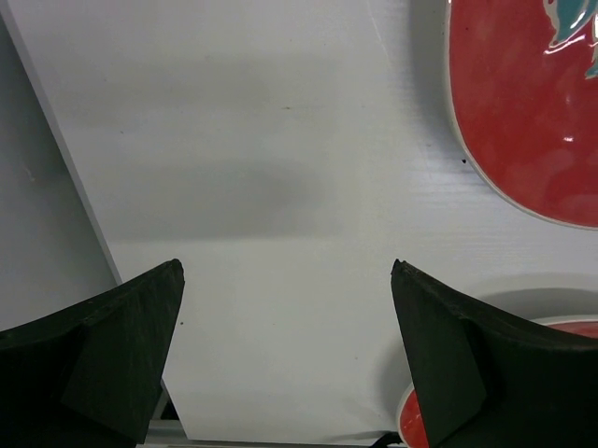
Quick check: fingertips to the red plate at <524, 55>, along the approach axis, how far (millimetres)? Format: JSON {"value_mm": 72}
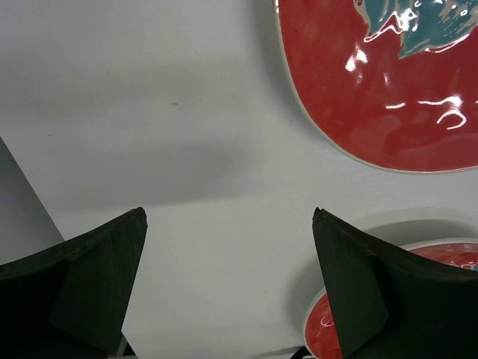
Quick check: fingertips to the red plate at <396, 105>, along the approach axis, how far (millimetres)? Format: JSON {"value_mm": 65}
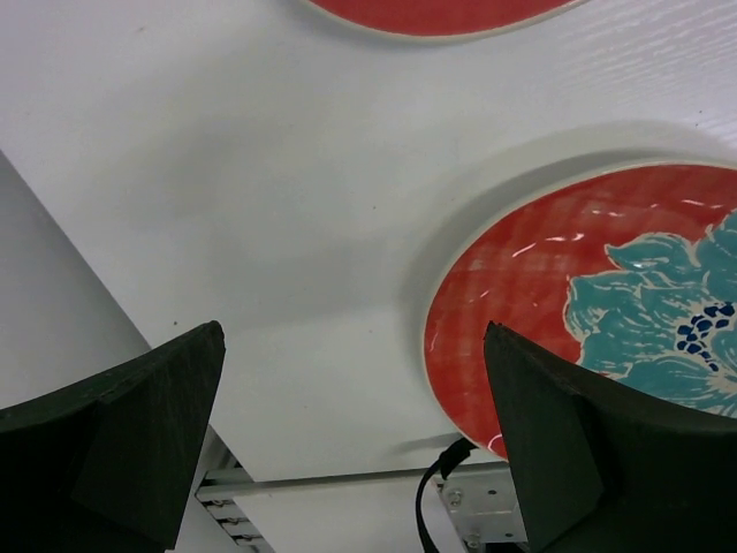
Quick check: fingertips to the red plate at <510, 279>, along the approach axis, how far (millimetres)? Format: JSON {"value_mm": 72}
